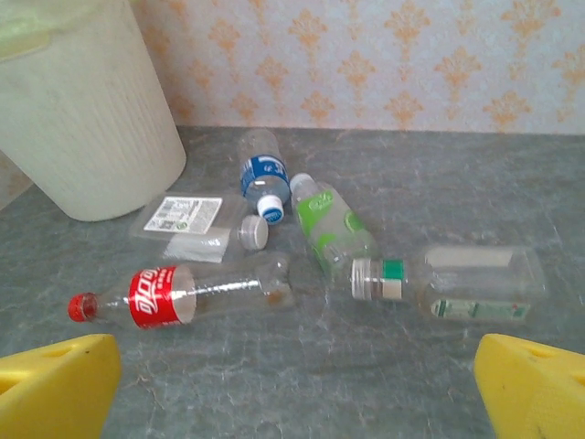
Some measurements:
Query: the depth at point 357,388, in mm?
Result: Maybe 310 mm.
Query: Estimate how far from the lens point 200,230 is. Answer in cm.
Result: Maybe 41.3 cm.
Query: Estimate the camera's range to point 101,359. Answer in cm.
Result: The depth is 8.6 cm.
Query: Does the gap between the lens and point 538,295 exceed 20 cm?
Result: yes
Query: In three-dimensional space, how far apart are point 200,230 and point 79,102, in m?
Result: My estimate is 0.212 m.
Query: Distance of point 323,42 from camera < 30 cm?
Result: no
